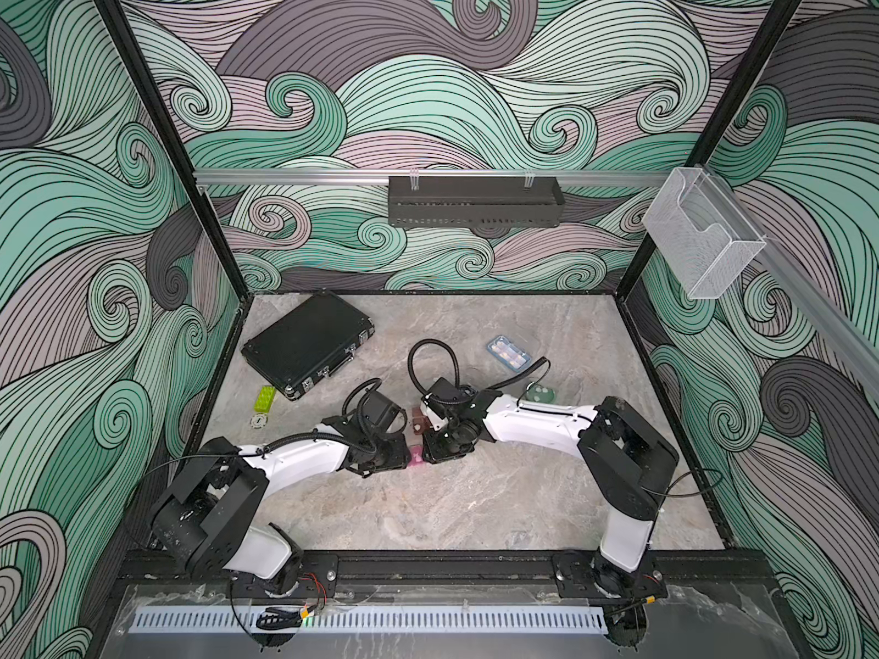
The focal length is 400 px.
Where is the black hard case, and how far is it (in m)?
(296, 351), 1.048 m
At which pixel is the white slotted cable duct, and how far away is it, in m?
(227, 620), 0.707 m
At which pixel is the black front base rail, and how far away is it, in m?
(688, 573), 0.764 m
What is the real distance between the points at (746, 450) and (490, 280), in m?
0.736
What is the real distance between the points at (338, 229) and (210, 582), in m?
0.856
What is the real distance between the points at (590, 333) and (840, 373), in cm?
53.4
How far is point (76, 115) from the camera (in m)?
0.666
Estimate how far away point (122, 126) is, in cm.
77.5
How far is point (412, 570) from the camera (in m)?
0.770
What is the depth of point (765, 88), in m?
0.778
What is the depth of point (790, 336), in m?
0.726
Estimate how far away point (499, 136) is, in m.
0.916
